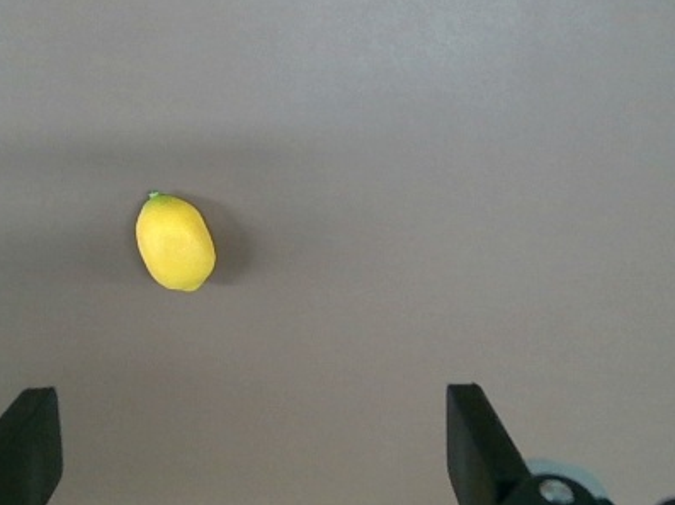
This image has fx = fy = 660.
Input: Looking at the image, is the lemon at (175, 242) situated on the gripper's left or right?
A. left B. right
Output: A
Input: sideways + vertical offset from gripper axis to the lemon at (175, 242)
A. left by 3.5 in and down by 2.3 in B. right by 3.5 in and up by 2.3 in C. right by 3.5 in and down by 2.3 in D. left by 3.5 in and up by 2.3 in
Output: A
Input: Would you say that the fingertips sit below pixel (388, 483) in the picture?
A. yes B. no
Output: B
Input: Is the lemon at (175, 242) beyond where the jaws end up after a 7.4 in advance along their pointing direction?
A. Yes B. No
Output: A
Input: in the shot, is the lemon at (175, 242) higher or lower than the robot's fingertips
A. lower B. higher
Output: B
